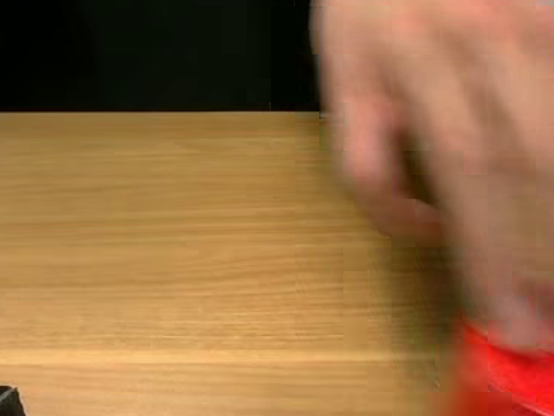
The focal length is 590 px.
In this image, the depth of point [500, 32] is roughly 18 cm.
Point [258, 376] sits 30 cm from the camera.
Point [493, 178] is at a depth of 17 cm.
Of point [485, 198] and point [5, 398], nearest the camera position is point [5, 398].
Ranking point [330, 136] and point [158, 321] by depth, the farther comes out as point [330, 136].
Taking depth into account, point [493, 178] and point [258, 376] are 18 cm apart.
